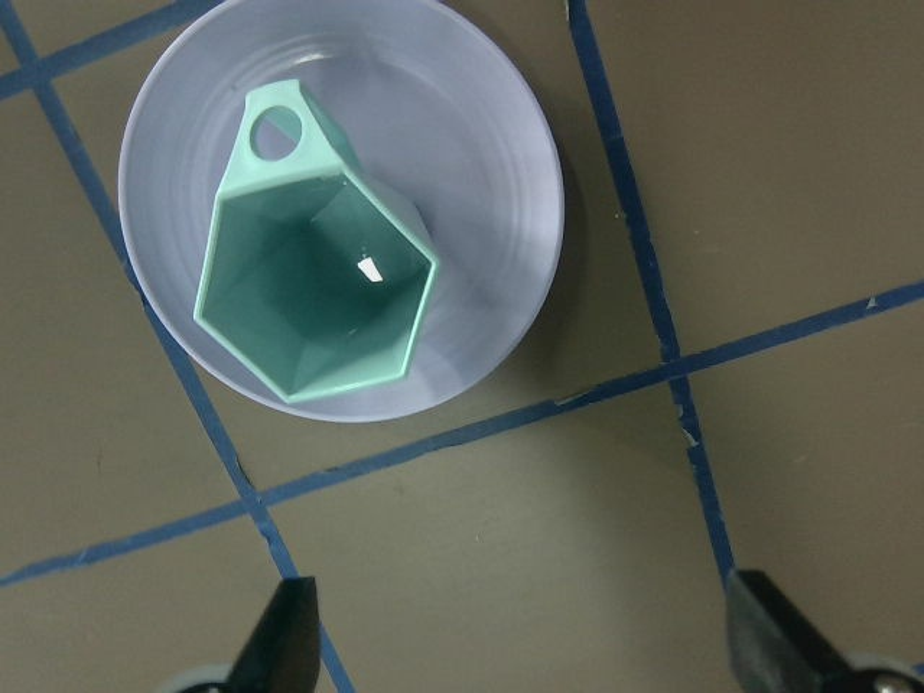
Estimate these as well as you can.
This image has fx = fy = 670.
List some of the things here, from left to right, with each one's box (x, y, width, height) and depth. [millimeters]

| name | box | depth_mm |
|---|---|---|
| white round plate | [118, 0, 445, 422] | 308 |
| mint green hexagonal cup | [193, 79, 246, 324] | 330 |

